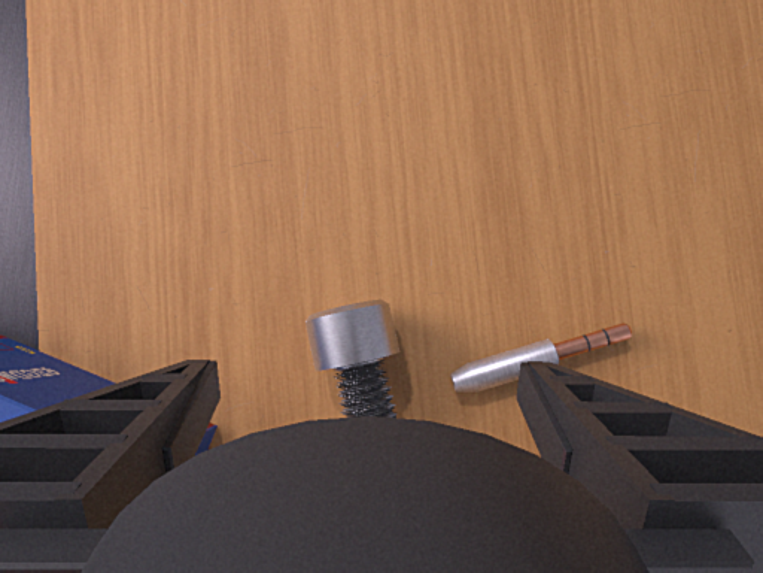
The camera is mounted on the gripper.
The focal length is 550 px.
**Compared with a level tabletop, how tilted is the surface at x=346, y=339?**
4°

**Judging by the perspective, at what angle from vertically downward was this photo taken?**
5°

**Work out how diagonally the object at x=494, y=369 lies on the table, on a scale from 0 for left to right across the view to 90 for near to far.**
17°

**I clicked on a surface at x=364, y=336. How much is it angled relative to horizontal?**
19°

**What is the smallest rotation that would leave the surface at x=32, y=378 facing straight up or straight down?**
90°

